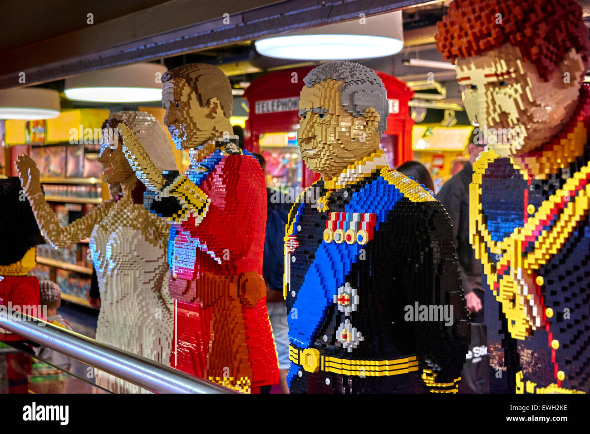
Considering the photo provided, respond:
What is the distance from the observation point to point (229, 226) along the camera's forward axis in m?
2.47

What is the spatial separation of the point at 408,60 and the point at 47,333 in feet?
15.4

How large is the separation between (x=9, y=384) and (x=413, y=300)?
1596mm

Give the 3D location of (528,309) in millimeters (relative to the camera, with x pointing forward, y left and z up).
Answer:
(1398, -495, -198)

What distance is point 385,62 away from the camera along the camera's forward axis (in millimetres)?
6848

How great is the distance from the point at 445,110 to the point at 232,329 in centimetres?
963

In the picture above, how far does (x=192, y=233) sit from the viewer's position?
98.4 inches

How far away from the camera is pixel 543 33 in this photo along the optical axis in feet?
4.16

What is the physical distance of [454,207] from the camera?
3.31 metres

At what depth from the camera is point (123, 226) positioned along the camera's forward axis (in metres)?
2.92

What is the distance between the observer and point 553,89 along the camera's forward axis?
1289 mm

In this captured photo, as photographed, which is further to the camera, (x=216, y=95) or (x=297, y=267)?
(x=216, y=95)

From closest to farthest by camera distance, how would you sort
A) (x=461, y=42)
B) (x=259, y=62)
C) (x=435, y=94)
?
(x=461, y=42), (x=259, y=62), (x=435, y=94)

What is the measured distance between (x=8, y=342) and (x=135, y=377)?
113cm

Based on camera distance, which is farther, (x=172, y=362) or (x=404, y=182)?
(x=172, y=362)

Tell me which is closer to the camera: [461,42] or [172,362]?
[461,42]

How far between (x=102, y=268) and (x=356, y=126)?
159 centimetres

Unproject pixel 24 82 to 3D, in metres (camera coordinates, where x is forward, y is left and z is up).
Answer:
(3.73, 1.54, 0.76)

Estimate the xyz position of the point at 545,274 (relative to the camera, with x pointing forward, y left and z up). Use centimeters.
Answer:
(137, -52, -12)

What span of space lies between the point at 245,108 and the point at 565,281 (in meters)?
7.96

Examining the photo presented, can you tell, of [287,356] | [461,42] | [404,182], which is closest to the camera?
[461,42]

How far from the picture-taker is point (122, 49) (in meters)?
2.88

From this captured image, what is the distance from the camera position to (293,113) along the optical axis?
589 centimetres
